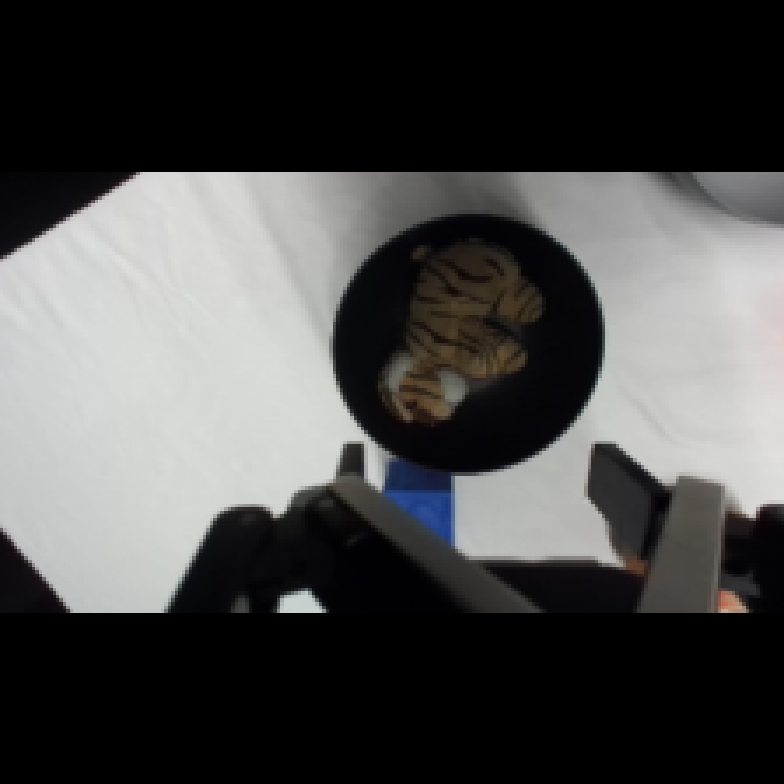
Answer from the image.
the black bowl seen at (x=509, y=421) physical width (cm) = 17.2
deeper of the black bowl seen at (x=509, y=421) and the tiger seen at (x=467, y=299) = black bowl
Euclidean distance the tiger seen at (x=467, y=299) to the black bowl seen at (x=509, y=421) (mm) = 104
